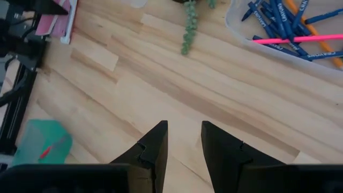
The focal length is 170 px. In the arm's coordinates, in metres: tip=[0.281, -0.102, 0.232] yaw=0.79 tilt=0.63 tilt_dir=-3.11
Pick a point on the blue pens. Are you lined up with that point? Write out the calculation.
Blue pens: pixel (278, 21)
Spot straight below the gripper: (235, 114)
Gap right in the image ≈ 0.071 m
Gap up in the image ≈ 0.148 m
Image right, in the arm's axes = (cos(yaw), sin(yaw)) = (cos(0.79), sin(0.79)) = (0.704, 0.710)
Image up, in the arm's axes = (-sin(yaw), cos(yaw)) = (-0.710, 0.704)
Move = gap right · image right + gap up · image up = 0.071 · (0.704, 0.710) + 0.148 · (-0.710, 0.704) = (-0.055, 0.155) m
Goal = tip + move = (0.281, -0.102) + (-0.055, 0.155) = (0.226, 0.053) m
Distance to move = √((-0.055)² + 0.155²) = 0.164 m
Lined up (within 0.02 m)? 0.164 ≥ 0.02, so no
